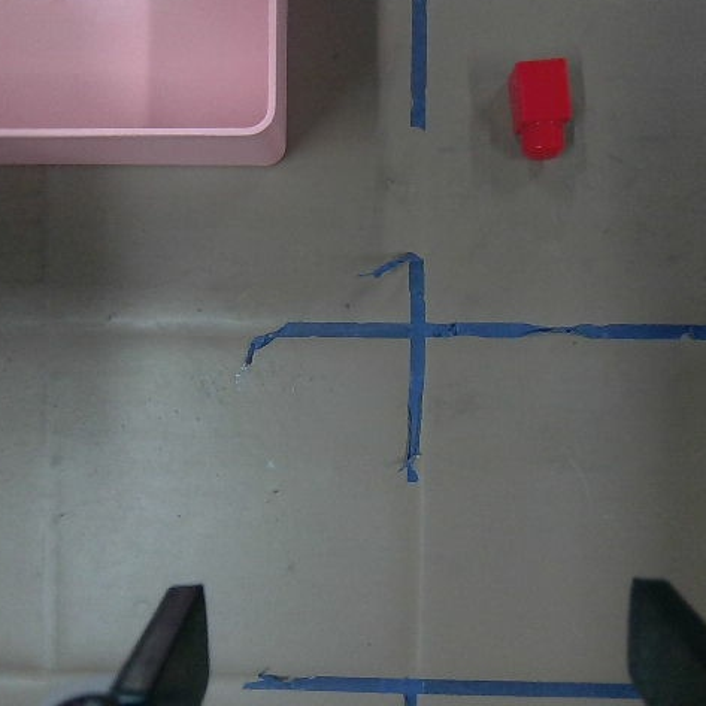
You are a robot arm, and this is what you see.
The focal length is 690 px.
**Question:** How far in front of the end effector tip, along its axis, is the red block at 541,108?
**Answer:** 29 centimeters

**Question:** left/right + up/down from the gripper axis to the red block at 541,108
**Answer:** 10 centimeters to the right, 18 centimeters up

